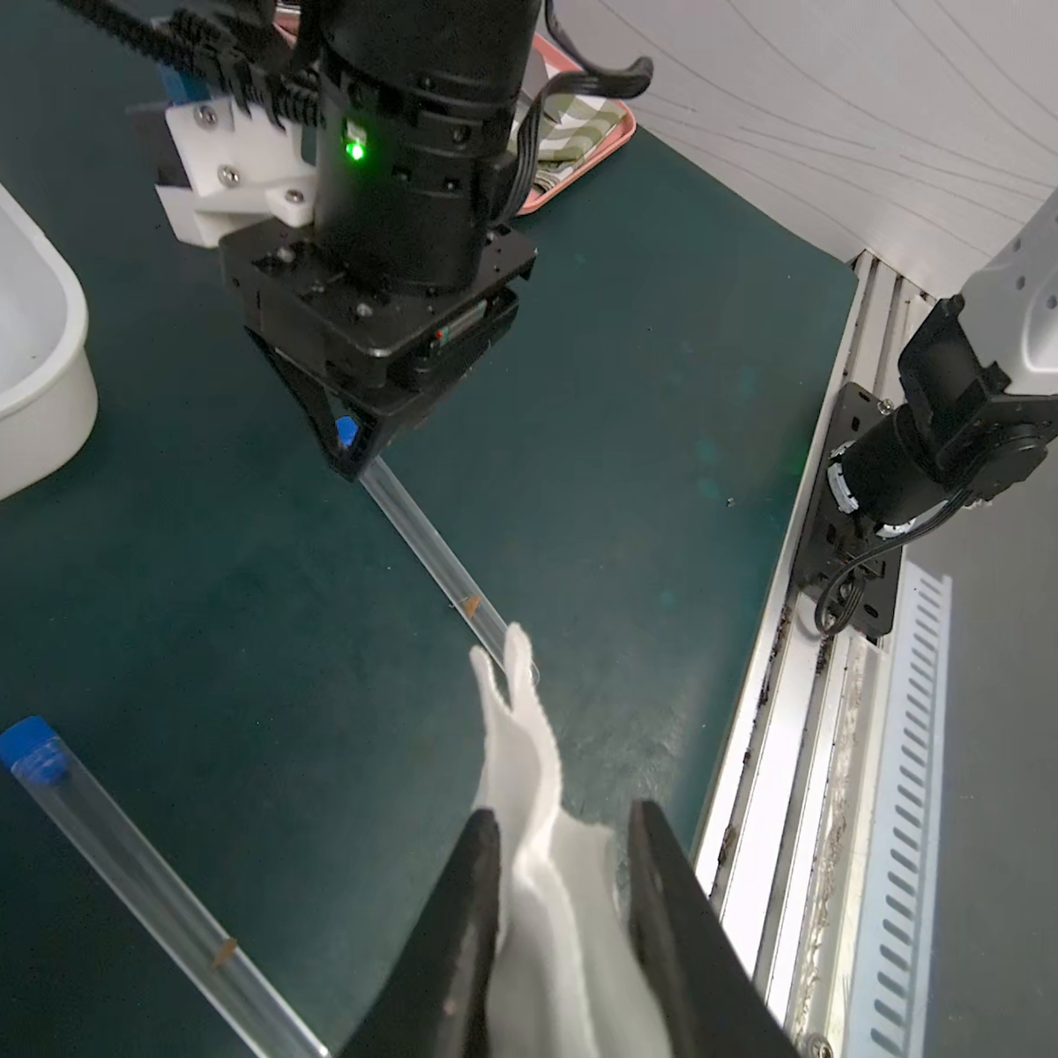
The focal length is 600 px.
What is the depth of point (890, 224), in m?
0.59
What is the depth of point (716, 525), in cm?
37.7
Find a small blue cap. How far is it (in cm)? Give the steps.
Location: (31, 751)
Opposite edges: (10, 727), (59, 781)
Apparent size = √((59 - 10)² + (781 - 727)²) = 73 px
True size ≈ 2.5 cm
Depth = focal length × true size / apparent size = 600 × 2.5 / 73 = 20.5 cm
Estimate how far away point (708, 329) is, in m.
0.46
